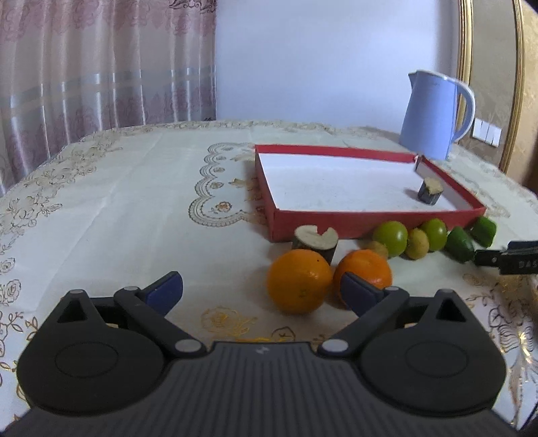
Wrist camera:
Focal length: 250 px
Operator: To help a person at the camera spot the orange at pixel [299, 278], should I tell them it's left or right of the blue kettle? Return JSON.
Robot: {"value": "left"}
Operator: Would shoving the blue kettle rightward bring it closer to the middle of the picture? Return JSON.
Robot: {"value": "no"}
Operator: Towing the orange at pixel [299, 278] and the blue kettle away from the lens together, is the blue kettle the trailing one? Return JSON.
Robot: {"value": "no"}
